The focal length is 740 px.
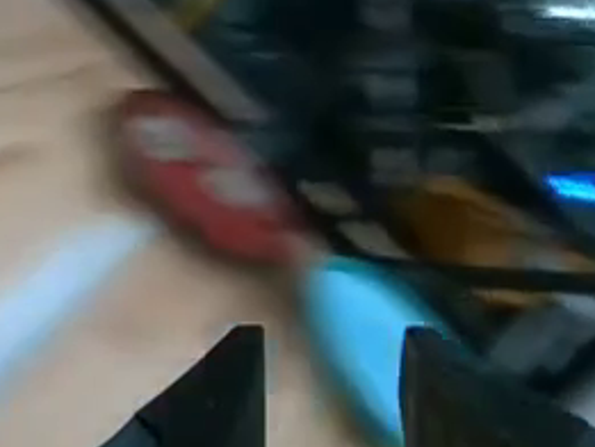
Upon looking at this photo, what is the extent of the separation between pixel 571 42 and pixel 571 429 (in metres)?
1.929

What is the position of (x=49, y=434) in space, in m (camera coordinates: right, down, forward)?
(-0.122, 0.104, 0.354)

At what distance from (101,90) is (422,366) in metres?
0.623

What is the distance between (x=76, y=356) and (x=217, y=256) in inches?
8.57

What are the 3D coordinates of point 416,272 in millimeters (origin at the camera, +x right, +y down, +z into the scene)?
(134, 56, 859)

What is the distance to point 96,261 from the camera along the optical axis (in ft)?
1.587

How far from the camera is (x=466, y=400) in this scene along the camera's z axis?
80mm

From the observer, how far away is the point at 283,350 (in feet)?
1.908

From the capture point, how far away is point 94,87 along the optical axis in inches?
26.12

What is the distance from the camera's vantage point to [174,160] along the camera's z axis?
65.0 cm

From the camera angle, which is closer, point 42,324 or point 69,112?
point 42,324

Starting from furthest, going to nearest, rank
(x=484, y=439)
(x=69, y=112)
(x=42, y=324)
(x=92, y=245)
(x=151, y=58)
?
(x=151, y=58), (x=69, y=112), (x=92, y=245), (x=42, y=324), (x=484, y=439)

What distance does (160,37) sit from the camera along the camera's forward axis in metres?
0.851

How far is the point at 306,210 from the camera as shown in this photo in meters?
0.824

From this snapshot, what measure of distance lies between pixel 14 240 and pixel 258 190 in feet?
1.106

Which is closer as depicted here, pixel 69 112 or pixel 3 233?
pixel 3 233

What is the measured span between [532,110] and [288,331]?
1.384 meters

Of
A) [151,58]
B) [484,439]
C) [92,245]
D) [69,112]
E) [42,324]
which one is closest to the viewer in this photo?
[484,439]

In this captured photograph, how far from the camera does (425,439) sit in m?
0.093

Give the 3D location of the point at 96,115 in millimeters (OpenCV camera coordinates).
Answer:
(-175, -94, 631)

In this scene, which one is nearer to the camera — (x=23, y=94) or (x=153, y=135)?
(x=23, y=94)

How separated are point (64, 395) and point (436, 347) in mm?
326

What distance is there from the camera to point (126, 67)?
2.470ft
